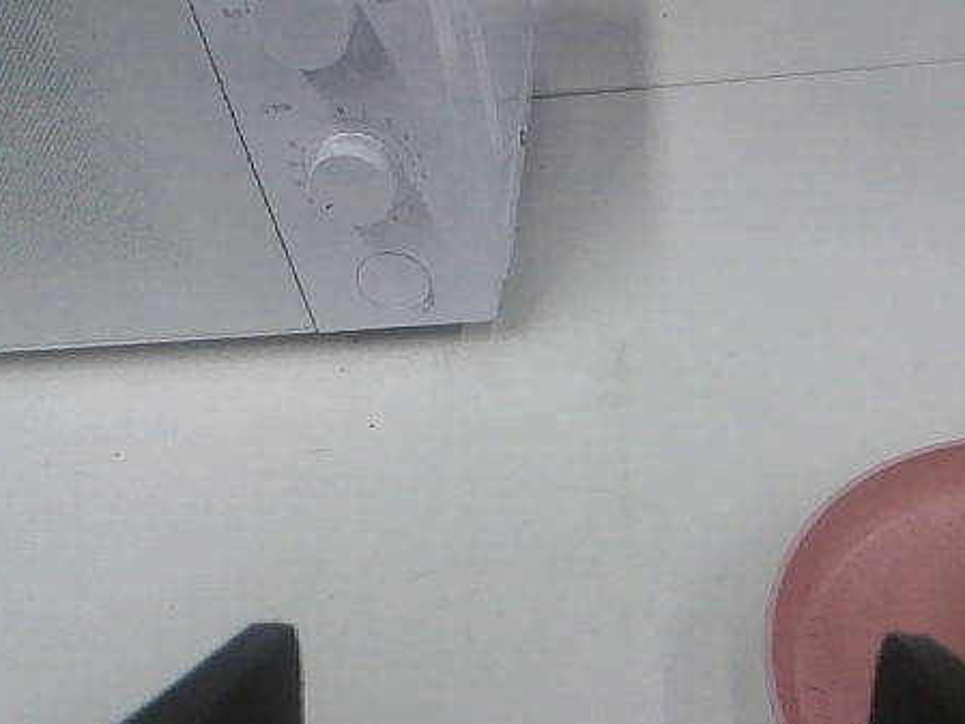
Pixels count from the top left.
Question: Would moving the gripper 60 centimeters in its pointing direction leave it still before the pink plate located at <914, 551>? (Y/N)
Answer: N.

Question: Work out how much the end effector should move sideways and vertically to point at the round button located at <301, 3>. [cm]
Answer: 9.9 centimeters to the left, 7.5 centimeters up.

Question: Is the fingertip distance to the timer knob located at <355, 172> shorter than 20 centimeters? (Y/N)
Answer: N.

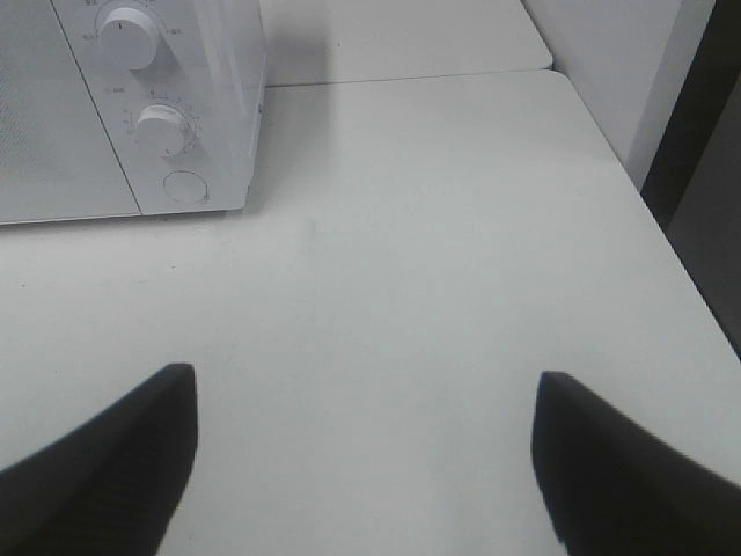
Question: Would moving the gripper 40 centimeters in its pointing direction leave it still before the round button located at <130, 39>? (Y/N)
Answer: N.

Question: Work out how much the end effector should move sideways and vertically to point at the timer knob located at <163, 127>. [cm]
Answer: 14.7 centimeters to the left, 0.7 centimeters up.

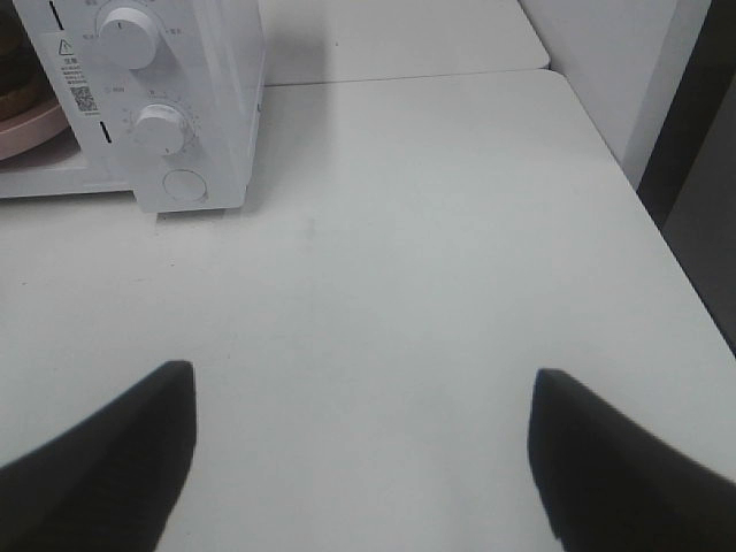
Question: Would moving the gripper 10 centimeters in its pointing direction leave it still before the timer knob located at <162, 129>? (Y/N)
Answer: Y.

Question: Work out how much the end effector should move sideways and vertically to point at the round button located at <129, 40>. [cm]
Answer: 15.2 centimeters to the left, 6.7 centimeters up.

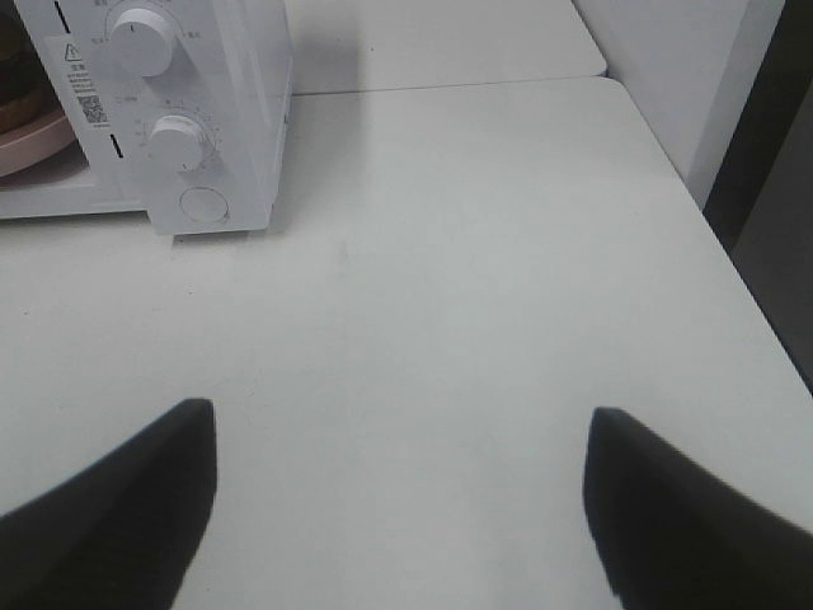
Question: Would moving the gripper 20 centimeters in its pointing direction leave it still before the round button located at <142, 37>? (Y/N)
Answer: Y.

Question: Work out how much the end effector should move sideways and vertically to point at the timer knob located at <179, 145>. [cm]
Answer: 14.8 centimeters to the left, 0.3 centimeters up.

